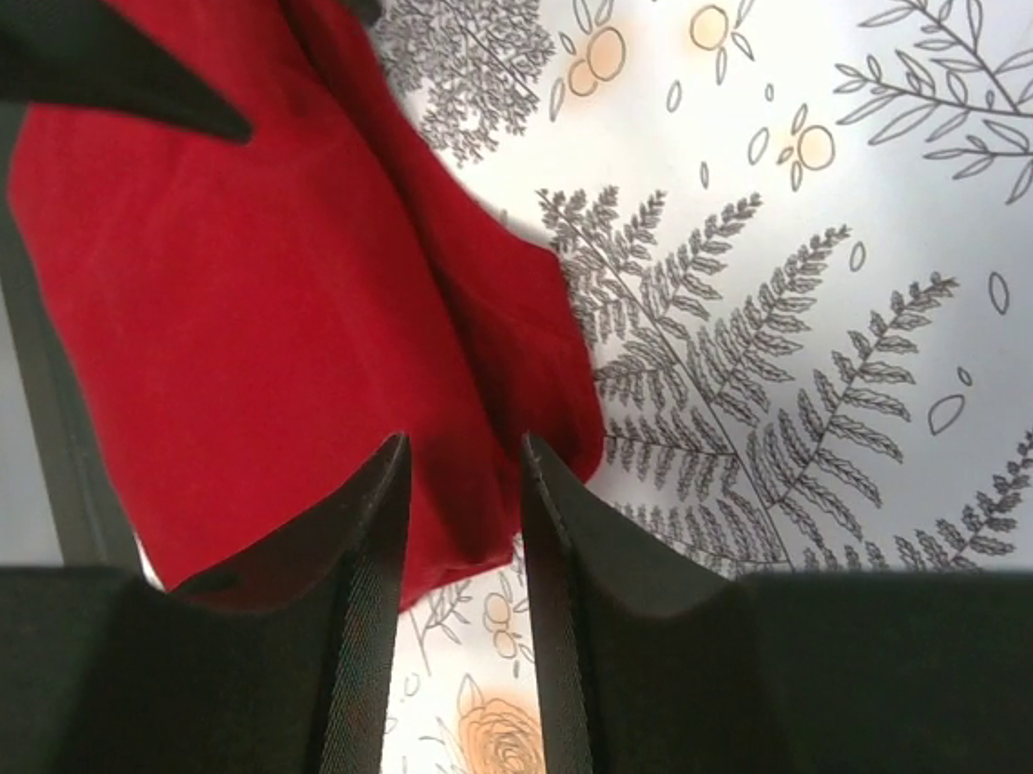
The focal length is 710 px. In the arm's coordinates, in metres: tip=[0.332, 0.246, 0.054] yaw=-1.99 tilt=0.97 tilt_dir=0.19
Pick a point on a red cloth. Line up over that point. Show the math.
Red cloth: at (285, 299)
Spot straight below the gripper: (560, 420)
Error right in the image ~ -0.093 m
Error up in the image ~ 0.027 m
Image right, in the arm's axes = (cos(yaw), sin(yaw)) = (cos(-1.99), sin(-1.99)) = (-0.407, -0.913)
Image up, in the arm's axes = (-sin(yaw), cos(yaw)) = (0.913, -0.407)
Move = error right * image right + error up * image up = -0.093 * (-0.407, -0.913) + 0.027 * (0.913, -0.407) = (0.063, 0.074) m
Goal = tip + move = (0.332, 0.246) + (0.063, 0.074) = (0.395, 0.320) m
Distance to move = sqrt(0.063**2 + 0.074**2) = 0.097 m
Lined up to begin with (within 0.02 m)? 0.097 >= 0.02, so no
